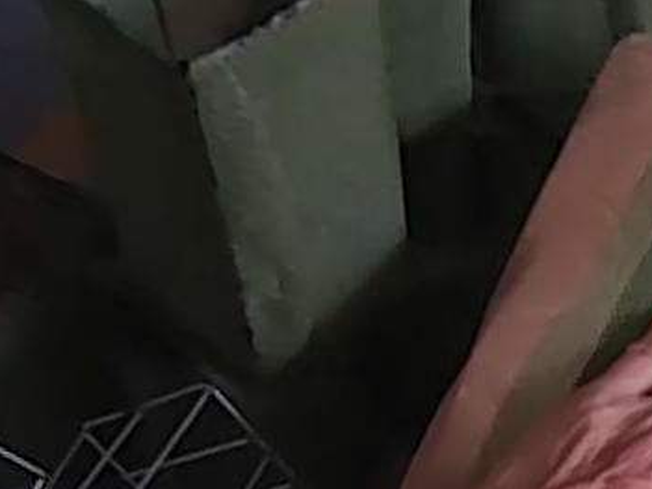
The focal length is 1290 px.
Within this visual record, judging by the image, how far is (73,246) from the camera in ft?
3.156

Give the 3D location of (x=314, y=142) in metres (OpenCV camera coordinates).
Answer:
(-0.005, -0.056, 0.733)

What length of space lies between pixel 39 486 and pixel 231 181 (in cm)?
27.1

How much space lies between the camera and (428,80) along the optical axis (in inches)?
36.76

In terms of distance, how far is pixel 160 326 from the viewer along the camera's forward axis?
0.868m

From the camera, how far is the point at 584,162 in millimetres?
796

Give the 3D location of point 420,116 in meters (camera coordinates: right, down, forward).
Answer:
(0.071, -0.093, 0.959)

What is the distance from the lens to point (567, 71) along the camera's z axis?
1006 millimetres

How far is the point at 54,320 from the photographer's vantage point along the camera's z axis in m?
0.960

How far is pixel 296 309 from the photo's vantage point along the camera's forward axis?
79.3cm

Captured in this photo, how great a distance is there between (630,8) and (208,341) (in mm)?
405

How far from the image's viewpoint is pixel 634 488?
0.332m

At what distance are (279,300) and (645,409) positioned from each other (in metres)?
0.443

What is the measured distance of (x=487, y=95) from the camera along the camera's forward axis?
1.002 m

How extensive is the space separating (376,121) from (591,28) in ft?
0.949

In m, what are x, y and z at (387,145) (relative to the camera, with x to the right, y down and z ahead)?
(0.038, -0.059, 0.793)

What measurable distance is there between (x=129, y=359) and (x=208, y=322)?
0.388 ft
